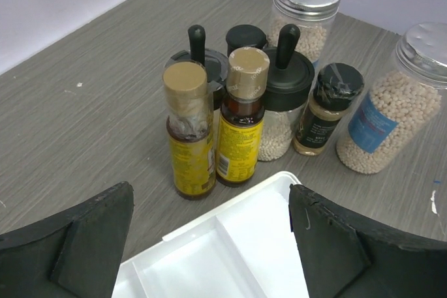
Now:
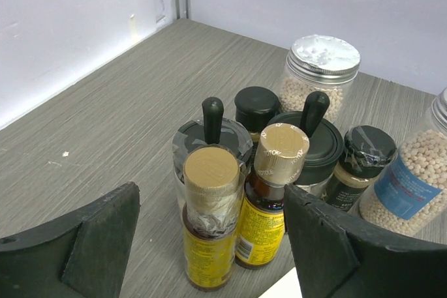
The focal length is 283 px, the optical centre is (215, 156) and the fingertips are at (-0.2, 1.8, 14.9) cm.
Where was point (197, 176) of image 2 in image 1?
[171, 82]
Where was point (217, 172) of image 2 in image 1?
[188, 79]
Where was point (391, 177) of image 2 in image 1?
[360, 114]
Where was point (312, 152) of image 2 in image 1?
[283, 81]
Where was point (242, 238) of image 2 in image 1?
[220, 154]
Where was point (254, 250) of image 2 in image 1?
[230, 166]
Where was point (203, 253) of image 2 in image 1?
[182, 157]
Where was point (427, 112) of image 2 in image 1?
[392, 50]
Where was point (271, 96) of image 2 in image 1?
[259, 33]
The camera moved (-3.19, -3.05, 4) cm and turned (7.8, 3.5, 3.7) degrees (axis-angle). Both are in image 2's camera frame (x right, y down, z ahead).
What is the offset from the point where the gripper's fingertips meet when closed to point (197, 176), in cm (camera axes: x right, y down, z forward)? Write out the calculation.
Same point in image 1: (171, 82)
Lens distortion: small
With the camera's turn undone = (171, 82) rotated by (-7.8, -3.5, -3.7) degrees = (151, 125)
Disparity in y = 125 − 176 = -51 px
Pixels from centre = 125 − 156 = -31 px
Depth = (focal length × move down − pixels from centre × move ahead) / disparity = (283 × (-3.05) − (-31) × 4) / (-51) = (-863.15 − (-124)) / (-51) = -739.15 / (-51) = 14.5 cm
Right of the camera = (x − centre x) × depth / focal length = (197 − 215) × 14.5 / 283 = -0.9 cm
Down from the camera = (y − centre y) × depth / focal length = (176 − 156) × 14.5 / 283 = 1.0 cm
From the fingertips = (right, down, depth) − fingertips = (-0.9, 1.0, 14.5) − (-0.2, 1.8, 14.9) = (-0.7, -0.8, -0.4) cm
Would closing now pinch that exact spot? yes
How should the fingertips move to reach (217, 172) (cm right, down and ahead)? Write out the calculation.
Same point in image 1: (188, 79)
Lens distortion: small
With the camera's turn undone = (188, 79) rotated by (-7.8, -3.5, -3.7) degrees = (168, 121)
Disparity in y = 121 − 172 = -51 px
Pixels from centre = 121 − 156 = -35 px
Depth = (focal length × move down − pixels from centre × move ahead) / disparity = (283 × (-3.05) − (-35) × 4) / (-51) = (-863.15 − (-140)) / (-51) = -723.15 / (-51) = 14.2 cm
Right of the camera = (x − centre x) × depth / focal length = (217 − 215) × 14.2 / 283 = 0.1 cm
Down from the camera = (y − centre y) × depth / focal length = (172 − 156) × 14.2 / 283 = 0.8 cm
From the fingertips = (right, down, depth) − fingertips = (0.1, 0.8, 14.2) − (-0.2, 1.8, 14.9) = (0.3, -1.0, -0.7) cm
Would closing now pinch that exact spot? maybe
